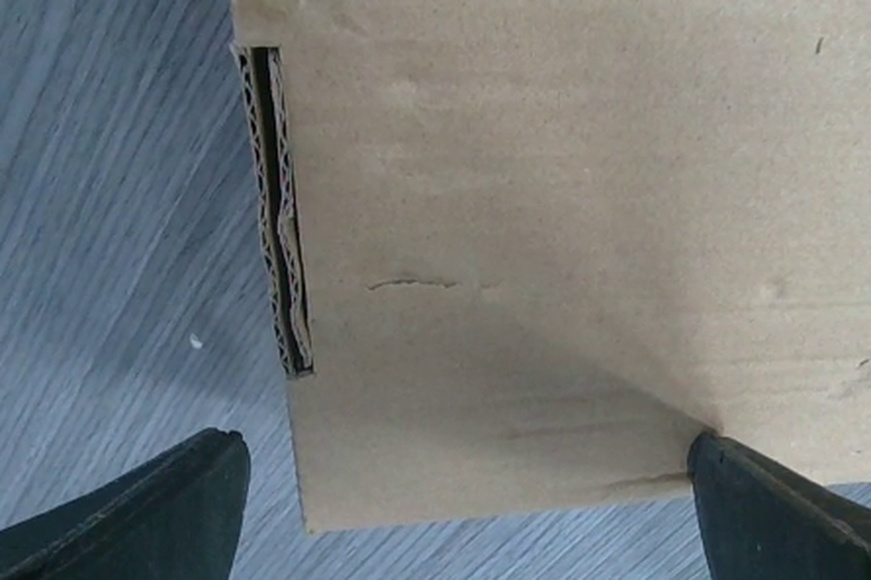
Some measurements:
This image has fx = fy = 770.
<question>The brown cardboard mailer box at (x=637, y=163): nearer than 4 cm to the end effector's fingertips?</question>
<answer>no</answer>
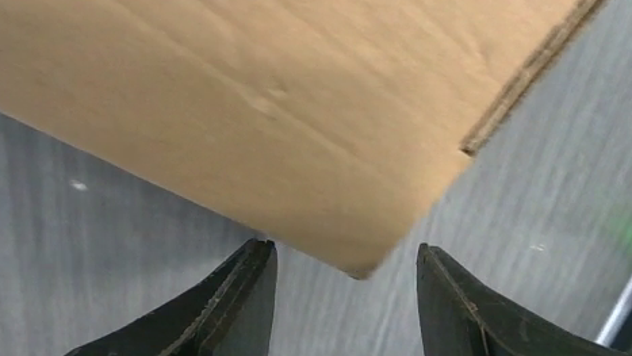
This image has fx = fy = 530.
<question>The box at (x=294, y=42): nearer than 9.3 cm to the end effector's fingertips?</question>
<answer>yes</answer>
